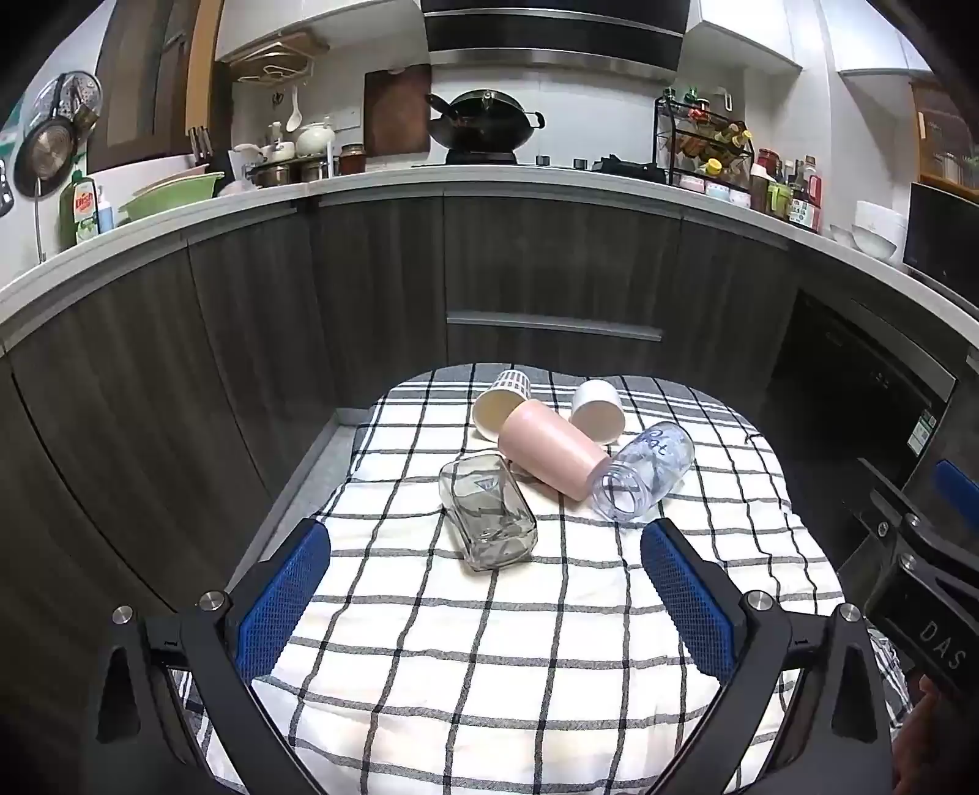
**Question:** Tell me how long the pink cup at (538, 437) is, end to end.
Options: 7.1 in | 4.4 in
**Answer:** 4.4 in

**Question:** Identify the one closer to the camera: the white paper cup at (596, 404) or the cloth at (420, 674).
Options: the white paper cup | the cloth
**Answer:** the cloth

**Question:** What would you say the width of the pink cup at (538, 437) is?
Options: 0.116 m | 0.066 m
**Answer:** 0.066 m

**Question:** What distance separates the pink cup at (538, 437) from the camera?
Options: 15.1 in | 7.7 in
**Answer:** 15.1 in

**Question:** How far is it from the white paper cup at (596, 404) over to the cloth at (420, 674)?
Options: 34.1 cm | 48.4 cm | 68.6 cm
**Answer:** 34.1 cm

